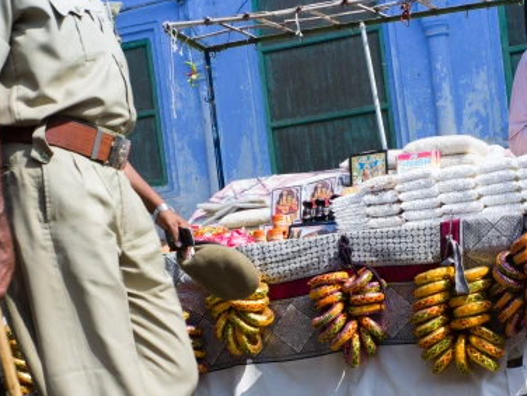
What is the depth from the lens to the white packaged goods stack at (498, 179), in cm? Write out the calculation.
Opposite edges: (503, 156), (502, 209)
Actual size parallel to the image plane ≈ 22.5 cm
Size in the image = sqrt((503 - 502)^2 + (209 - 156)^2) = 53 px
Focal length ≈ 1120 px
Depth = focal length * actual size / size in the image = 1120 * 22.5 / 53 = 475.5 cm
